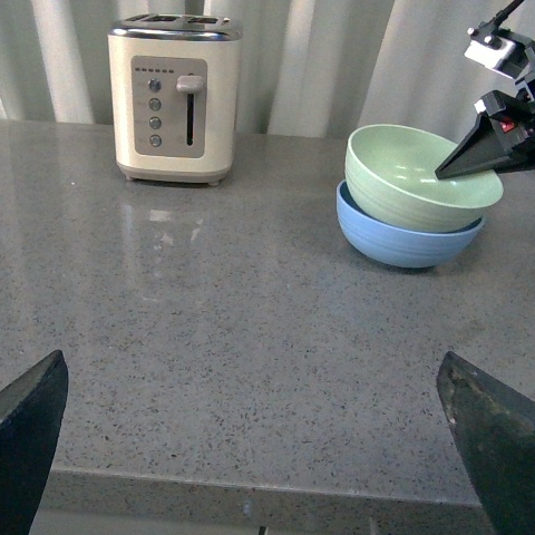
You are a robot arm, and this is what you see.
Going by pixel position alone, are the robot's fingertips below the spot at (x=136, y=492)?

No.

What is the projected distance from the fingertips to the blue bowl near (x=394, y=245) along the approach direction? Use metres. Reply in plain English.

Looks like 0.266m.

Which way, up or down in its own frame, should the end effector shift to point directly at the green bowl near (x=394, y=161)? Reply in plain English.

To aim directly at the green bowl near (x=394, y=161), the end effector must shift, in its own frame, down.

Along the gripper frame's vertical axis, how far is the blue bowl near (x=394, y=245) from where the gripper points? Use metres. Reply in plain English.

The up/down move of the end effector in its own frame that lines it up with the blue bowl near (x=394, y=245) is 0.101m down.

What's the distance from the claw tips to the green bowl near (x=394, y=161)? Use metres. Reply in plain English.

Roughly 0.422m.

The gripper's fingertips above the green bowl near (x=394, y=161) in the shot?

No.

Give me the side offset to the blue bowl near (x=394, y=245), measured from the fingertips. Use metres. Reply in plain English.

0.153m right to line up with the blue bowl near (x=394, y=245).

